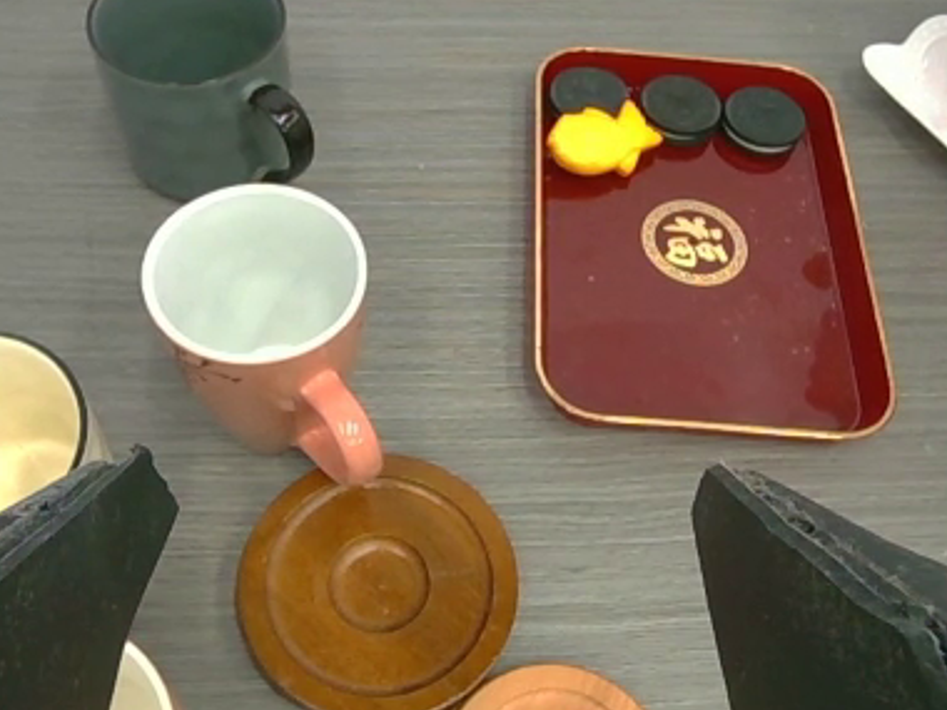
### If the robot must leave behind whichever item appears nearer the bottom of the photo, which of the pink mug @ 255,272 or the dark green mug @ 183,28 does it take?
The dark green mug.

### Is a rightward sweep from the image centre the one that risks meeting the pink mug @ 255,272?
No.

